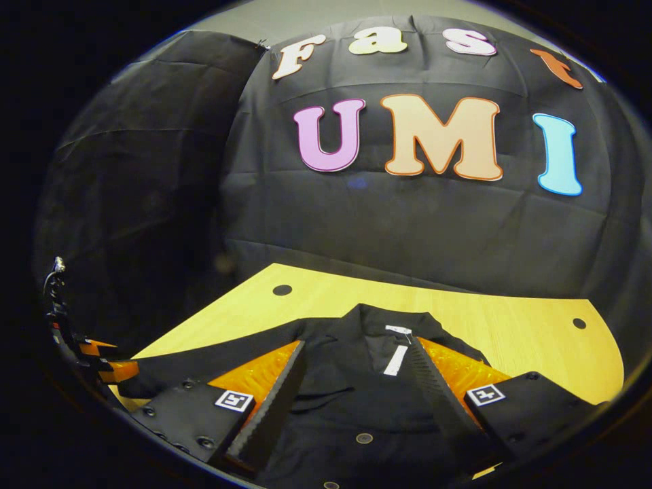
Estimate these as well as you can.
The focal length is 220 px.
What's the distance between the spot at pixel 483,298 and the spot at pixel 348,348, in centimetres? approx 41.3cm
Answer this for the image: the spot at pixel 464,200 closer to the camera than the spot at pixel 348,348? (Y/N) N
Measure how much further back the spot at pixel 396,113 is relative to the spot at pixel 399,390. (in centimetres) Depth difference is 32.8cm.
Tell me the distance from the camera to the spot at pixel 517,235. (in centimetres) It's roughly 49.1cm from the lens.
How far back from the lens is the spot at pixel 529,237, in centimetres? The depth is 46.6cm.
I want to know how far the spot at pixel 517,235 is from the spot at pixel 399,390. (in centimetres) Close to 59.6cm.
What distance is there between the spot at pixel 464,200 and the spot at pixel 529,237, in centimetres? roughly 24.7cm
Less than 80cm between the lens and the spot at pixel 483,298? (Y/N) Y
